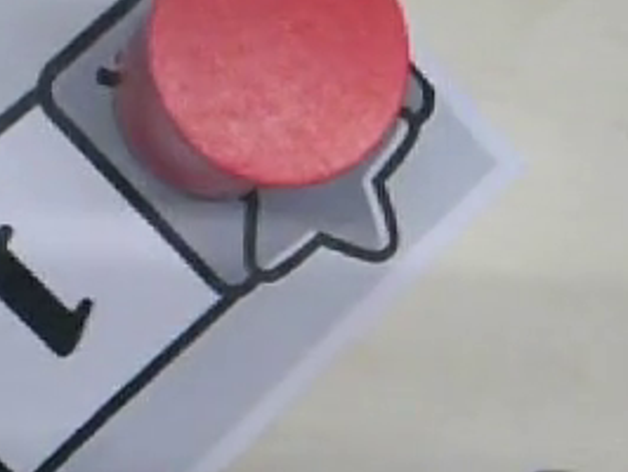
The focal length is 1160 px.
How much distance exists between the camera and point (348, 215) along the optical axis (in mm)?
205

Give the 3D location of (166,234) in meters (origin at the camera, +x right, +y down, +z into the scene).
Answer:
(-0.025, 0.000, 0.197)

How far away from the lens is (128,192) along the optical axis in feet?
0.643

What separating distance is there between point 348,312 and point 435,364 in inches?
0.75

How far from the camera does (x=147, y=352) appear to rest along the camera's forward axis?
0.196m

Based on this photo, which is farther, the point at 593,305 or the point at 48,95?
the point at 593,305

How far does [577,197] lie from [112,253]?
86mm

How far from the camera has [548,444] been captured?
0.214 metres

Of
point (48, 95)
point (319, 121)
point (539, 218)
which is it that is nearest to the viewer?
point (319, 121)

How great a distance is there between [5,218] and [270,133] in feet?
0.212

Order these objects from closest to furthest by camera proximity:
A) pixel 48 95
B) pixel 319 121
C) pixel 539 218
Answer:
pixel 319 121
pixel 48 95
pixel 539 218

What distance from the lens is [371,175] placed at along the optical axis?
0.206 metres

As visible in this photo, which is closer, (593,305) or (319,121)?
(319,121)

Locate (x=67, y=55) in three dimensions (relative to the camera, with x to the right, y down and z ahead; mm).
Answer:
(-41, -30, 194)

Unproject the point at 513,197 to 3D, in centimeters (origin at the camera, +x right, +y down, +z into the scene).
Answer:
(3.6, -0.7, 21.3)

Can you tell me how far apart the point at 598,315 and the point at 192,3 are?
0.108 metres

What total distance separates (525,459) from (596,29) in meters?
0.080

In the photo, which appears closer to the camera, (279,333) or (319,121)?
(319,121)

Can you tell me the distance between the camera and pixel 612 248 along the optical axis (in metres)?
0.217

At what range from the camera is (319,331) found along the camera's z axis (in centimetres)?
20.3

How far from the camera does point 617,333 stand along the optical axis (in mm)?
217

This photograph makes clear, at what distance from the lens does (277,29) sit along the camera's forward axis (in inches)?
5.75
